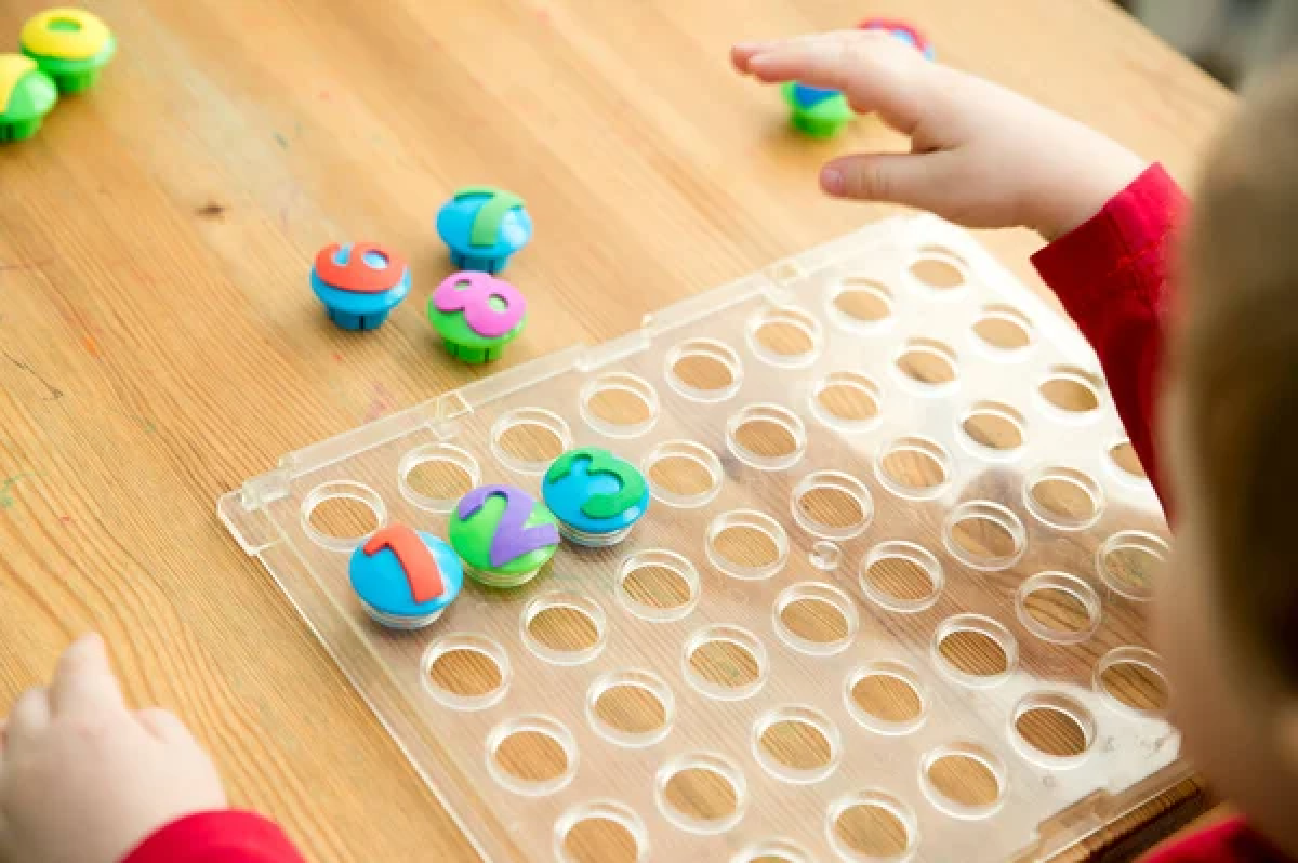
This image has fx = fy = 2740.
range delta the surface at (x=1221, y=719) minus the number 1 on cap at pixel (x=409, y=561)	-19.8 cm
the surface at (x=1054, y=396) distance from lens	109.4 cm
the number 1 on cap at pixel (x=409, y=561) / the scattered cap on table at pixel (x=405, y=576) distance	0.6 cm
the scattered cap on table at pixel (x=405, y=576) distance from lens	95.2 cm
